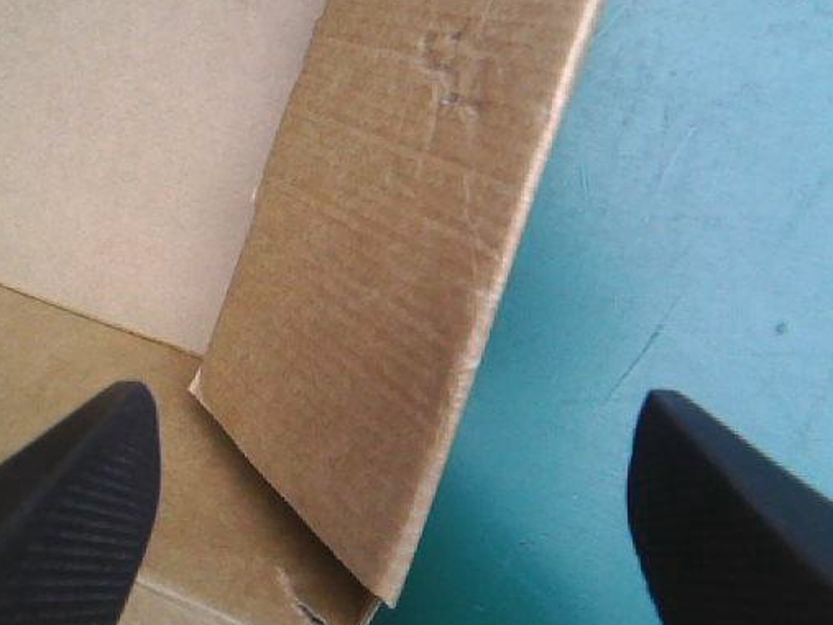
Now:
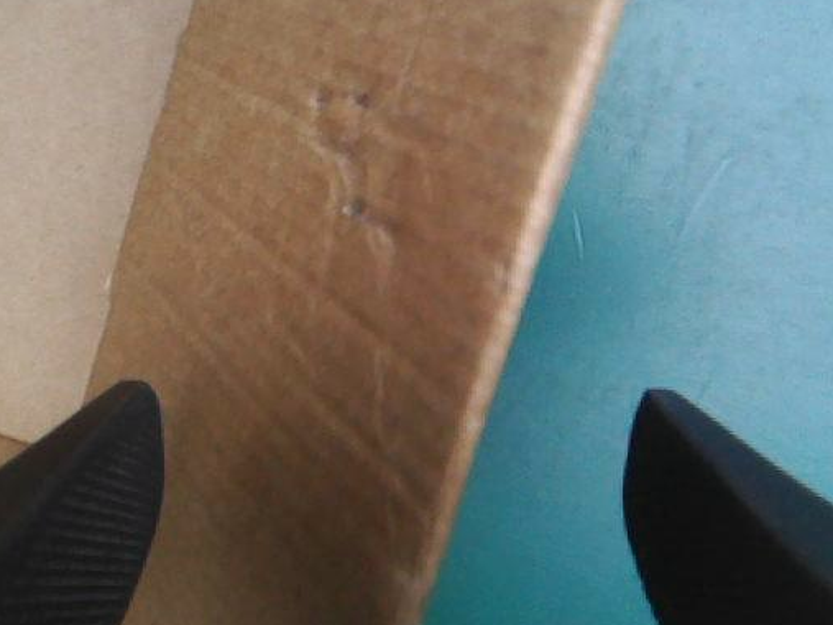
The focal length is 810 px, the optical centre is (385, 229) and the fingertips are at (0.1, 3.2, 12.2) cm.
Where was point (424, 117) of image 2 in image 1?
[498, 36]
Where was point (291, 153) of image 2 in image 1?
[405, 78]
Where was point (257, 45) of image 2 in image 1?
[379, 16]
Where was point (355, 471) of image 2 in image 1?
[450, 246]
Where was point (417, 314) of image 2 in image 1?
[493, 147]
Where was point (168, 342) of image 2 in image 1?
[307, 217]
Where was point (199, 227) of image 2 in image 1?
[332, 140]
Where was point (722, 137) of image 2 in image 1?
[689, 111]
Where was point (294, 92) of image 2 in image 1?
[407, 40]
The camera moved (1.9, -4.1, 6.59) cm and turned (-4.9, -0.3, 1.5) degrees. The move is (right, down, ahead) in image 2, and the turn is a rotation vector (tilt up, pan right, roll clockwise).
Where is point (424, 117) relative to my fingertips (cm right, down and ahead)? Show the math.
Match in image 1: (498, 36)
Lens distortion: small
Without the rotation = (498, 36) rotated by (4.9, 0.3, -1.5) degrees = (499, -42)
Shift in y = -42 − 117 = -159 px
Pixels from centre = -42 − 229 = -271 px
Depth = (focal length × move down − pixels from centre × move ahead) / shift = (810 × (-4.1) − (-271) × 6.59) / (-159) = (-3321 − (-1785.89)) / (-159) = -1535.11 / (-159) = 9.7 cm
Right of the camera = (x − centre x) × depth / focal length = (424 − 385) × 9.7 / 810 = 0.5 cm
Down from the camera = (y − centre y) × depth / focal length = (117 − 229) × 9.7 / 810 = -1.3 cm
Offset = (right, down, depth) − fingertips = (0.5, -1.3, 9.7) − (0.1, 3.2, 12.2) = (0.4, -4.5, -2.5) cm
Between the fingers? no
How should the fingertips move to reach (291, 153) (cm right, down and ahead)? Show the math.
Match in image 1: (405, 78)
Lens distortion: small
Without the rotation = (405, 78) rotated by (4.9, 0.3, -1.5) degrees = (405, 4)
Shift in y = 4 − 153 = -149 px
Pixels from centre = 4 − 229 = -225 px
Depth = (focal length × move down − pixels from centre × move ahead) / shift = (810 × (-4.1) − (-225) × 6.59) / (-149) = (-3321 − (-1482.75)) / (-149) = -1838.25 / (-149) = 12.3 cm
Right of the camera = (x − centre x) × depth / focal length = (291 − 385) × 12.3 / 810 = -1.4 cm
Down from the camera = (y − centre y) × depth / focal length = (153 − 229) × 12.3 / 810 = -1.2 cm
Offset = (right, down, depth) − fingertips = (-1.4, -1.2, 12.3) − (0.1, 3.2, 12.2) = (-1.5, -4.4, 0.1) cm
Between the fingers? no
